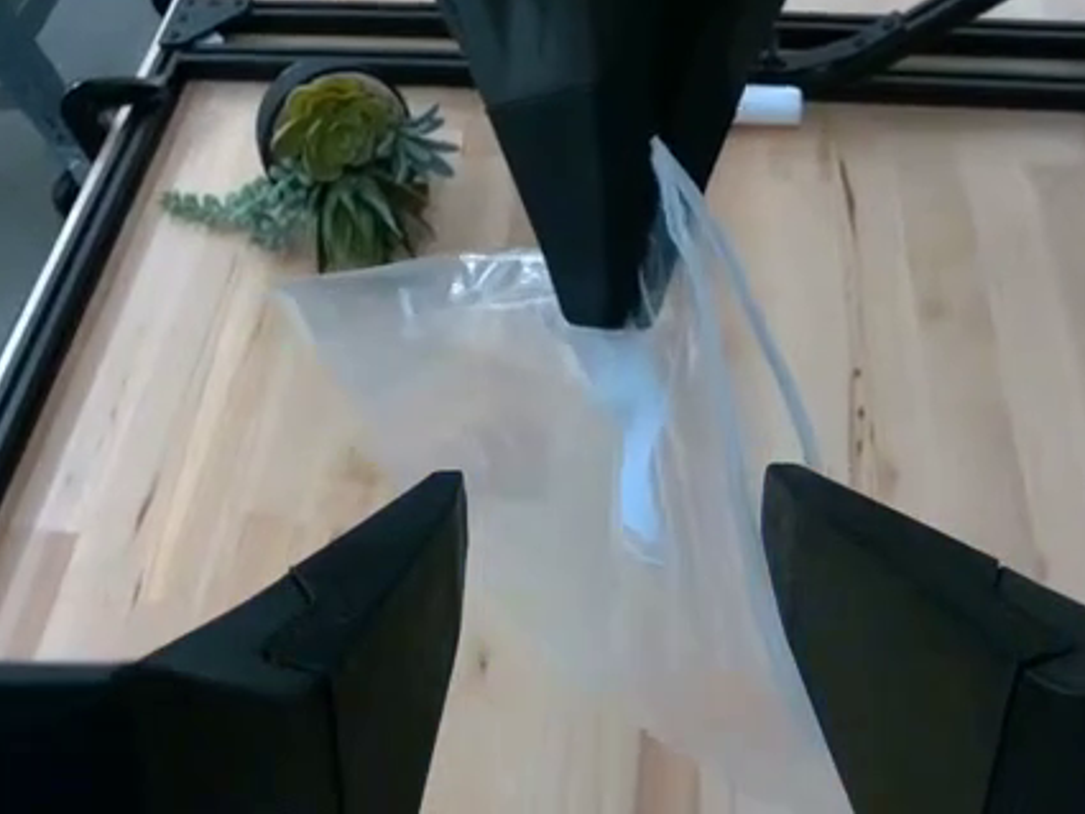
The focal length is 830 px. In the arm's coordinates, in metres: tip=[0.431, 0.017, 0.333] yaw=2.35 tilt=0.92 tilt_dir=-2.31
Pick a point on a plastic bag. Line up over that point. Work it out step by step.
Plastic bag: pixel (414, 315)
Spot straight below the gripper: (620, 783)
Gap right in the picture ~ -0.119 m
Gap up in the picture ~ 0.268 m
Picture right, in the arm's axes = (cos(yaw), sin(yaw)) = (cos(2.35), sin(2.35)) = (-0.703, 0.711)
Picture up, in the arm's axes = (-sin(yaw), cos(yaw)) = (-0.711, -0.703)
Move = gap right * picture right + gap up * picture up = -0.119 * (-0.703, 0.711) + 0.268 * (-0.711, -0.703) = (-0.107, -0.273) m
New position = tip + move = (0.431, 0.017) + (-0.107, -0.273) = (0.324, -0.256) m
Length of the move = sqrt((-0.107)**2 + (-0.273)**2) = 0.293 m
Lined up before the move (within 0.02 m)? 0.293 >= 0.02, so no
